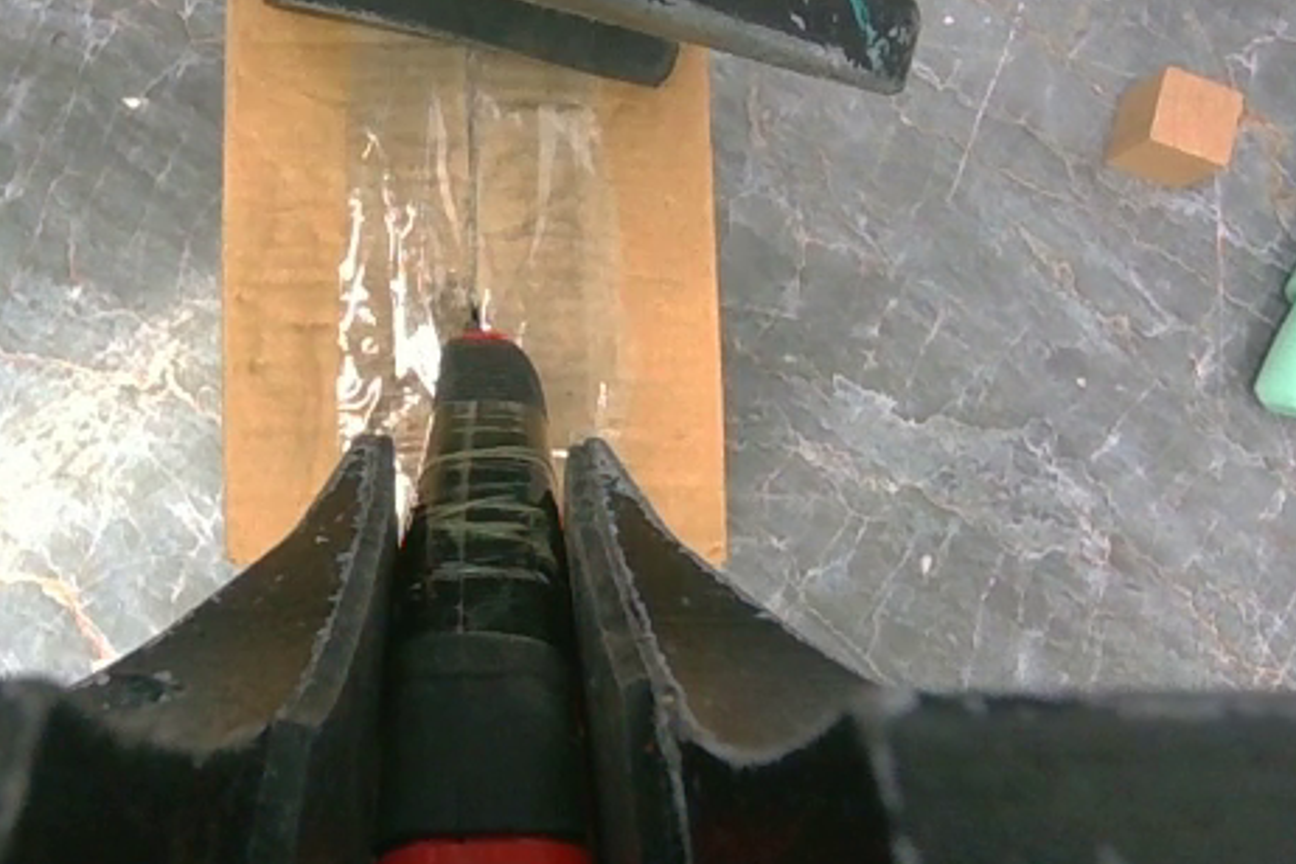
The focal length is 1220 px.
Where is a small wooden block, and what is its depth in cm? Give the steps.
Pixel: (1179, 110)
Endpoints: (1157, 183), (1193, 74)
Span in the image = √((1193 - 1157)² + (183 - 74)²) = 115 px
Actual span ≈ 3.3 cm
Depth = focal length · actual span / span in the image = 1220 · 3.3 / 115 = 35.0 cm
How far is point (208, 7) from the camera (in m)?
0.36
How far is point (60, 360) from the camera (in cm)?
34.4
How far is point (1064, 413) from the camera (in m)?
0.36
